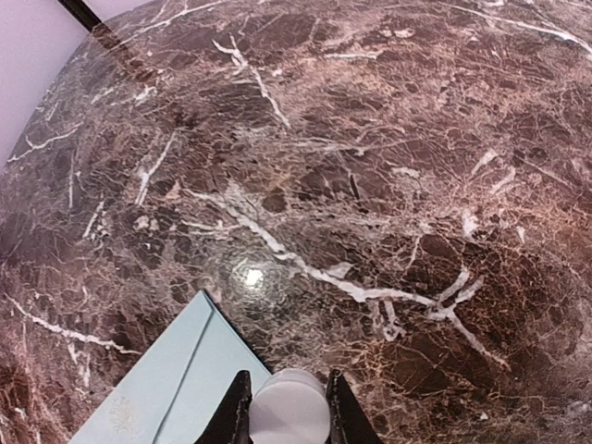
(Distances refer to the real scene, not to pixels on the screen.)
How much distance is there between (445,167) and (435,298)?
0.074m

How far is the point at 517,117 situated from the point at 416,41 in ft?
0.325

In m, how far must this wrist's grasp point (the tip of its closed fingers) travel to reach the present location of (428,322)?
0.084

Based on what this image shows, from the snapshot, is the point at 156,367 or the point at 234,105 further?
the point at 234,105

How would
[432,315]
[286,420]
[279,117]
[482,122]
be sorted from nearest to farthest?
1. [286,420]
2. [432,315]
3. [482,122]
4. [279,117]

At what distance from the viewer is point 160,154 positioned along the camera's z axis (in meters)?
0.250

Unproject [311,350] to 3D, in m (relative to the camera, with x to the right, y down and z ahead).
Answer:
(0.012, 0.066, 0.155)

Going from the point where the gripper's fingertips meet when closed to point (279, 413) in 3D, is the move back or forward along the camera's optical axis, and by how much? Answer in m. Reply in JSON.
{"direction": "back", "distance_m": 0.021}

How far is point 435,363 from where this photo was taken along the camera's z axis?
132 millimetres

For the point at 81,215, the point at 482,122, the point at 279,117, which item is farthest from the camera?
the point at 81,215

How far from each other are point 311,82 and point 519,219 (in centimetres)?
16.9

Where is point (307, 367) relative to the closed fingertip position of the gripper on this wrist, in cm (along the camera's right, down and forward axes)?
(1.0, 2.3, 5.9)

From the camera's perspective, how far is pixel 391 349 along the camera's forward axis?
142mm

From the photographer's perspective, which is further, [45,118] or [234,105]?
[45,118]

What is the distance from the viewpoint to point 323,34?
239 millimetres

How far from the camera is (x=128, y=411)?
172 millimetres

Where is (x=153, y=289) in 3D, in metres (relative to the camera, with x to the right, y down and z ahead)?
(-0.093, 0.046, 0.203)

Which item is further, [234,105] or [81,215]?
[81,215]

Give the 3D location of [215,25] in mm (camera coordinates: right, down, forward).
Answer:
(-82, -223, 306)

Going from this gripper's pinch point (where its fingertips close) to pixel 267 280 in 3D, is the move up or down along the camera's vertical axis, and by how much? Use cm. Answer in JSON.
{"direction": "up", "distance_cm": 1.9}

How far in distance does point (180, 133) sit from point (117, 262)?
11.8 centimetres

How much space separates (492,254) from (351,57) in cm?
17.3

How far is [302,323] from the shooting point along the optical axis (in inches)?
6.37

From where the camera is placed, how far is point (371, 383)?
139 millimetres

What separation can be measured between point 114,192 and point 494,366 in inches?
12.00

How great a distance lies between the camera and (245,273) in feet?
0.602

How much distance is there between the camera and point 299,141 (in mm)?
205
